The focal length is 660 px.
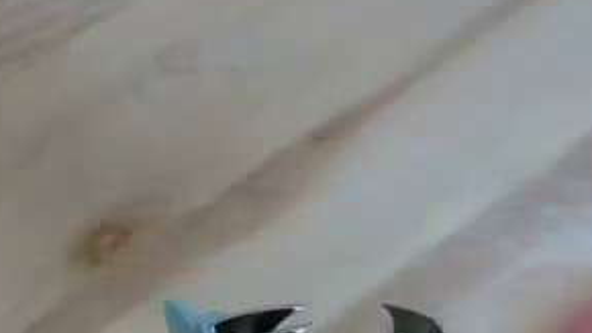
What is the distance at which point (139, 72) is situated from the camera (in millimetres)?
139

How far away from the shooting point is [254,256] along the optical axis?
0.526 feet

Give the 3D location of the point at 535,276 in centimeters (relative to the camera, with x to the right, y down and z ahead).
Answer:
(6.7, 3.2, 20.2)

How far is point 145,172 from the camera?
5.67 inches

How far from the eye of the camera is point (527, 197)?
194 millimetres

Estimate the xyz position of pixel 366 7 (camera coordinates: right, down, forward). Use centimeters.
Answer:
(1.5, -3.5, 16.0)

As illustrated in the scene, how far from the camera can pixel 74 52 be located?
13.2 centimetres

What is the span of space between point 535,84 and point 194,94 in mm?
92

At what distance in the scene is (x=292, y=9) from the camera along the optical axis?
0.499ft

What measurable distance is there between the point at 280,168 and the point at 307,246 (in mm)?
22

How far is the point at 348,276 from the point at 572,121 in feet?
0.244

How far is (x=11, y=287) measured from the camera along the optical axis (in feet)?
0.442

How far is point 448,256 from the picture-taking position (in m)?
0.187

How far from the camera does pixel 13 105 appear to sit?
0.128 metres

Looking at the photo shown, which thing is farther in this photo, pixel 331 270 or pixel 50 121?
pixel 331 270

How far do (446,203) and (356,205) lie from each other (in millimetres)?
27

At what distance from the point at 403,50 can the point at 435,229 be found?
0.158ft

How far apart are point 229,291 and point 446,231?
0.062 m

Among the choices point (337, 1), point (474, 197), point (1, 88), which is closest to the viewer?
point (1, 88)

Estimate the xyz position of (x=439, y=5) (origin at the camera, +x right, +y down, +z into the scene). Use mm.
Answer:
(32, -37, 169)

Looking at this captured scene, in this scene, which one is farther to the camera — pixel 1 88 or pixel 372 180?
pixel 372 180

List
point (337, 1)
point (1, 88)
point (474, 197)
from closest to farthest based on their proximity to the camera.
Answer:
point (1, 88), point (337, 1), point (474, 197)

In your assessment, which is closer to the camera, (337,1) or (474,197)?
(337,1)
